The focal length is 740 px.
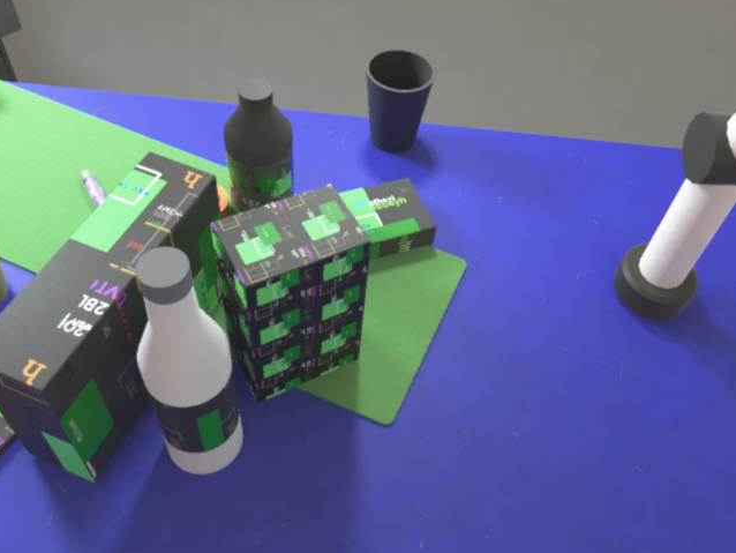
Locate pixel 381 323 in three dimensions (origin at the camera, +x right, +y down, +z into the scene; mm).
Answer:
(13, 44, 692)

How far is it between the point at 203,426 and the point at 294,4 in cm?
216.3

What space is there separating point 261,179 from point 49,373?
28.2 centimetres

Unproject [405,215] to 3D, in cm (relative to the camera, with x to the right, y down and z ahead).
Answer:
(3.8, -6.2, 74.0)

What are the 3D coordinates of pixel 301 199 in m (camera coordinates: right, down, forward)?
(-0.050, -0.058, 0.555)

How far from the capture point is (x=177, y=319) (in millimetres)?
451

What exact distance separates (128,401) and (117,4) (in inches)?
83.32

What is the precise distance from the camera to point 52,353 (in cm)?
48.4

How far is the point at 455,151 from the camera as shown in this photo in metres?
0.846

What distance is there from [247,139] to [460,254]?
24.4 cm

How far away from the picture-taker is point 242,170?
0.684 metres

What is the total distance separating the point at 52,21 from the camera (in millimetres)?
2293

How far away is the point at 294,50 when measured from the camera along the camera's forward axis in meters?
2.293

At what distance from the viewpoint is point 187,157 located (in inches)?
31.78

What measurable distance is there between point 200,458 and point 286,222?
0.196m

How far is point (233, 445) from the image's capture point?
591mm

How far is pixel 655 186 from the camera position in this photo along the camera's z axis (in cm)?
83.4
